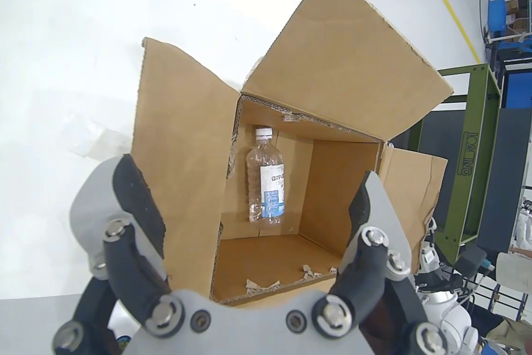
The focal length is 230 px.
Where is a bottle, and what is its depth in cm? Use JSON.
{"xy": [264, 160], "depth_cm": 40.4}
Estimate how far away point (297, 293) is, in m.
0.31
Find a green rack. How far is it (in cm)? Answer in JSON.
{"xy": [483, 98], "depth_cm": 74.3}
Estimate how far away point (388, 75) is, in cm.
25.4
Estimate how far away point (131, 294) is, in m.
0.07
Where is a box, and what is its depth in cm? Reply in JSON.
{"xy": [339, 83], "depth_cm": 25.0}
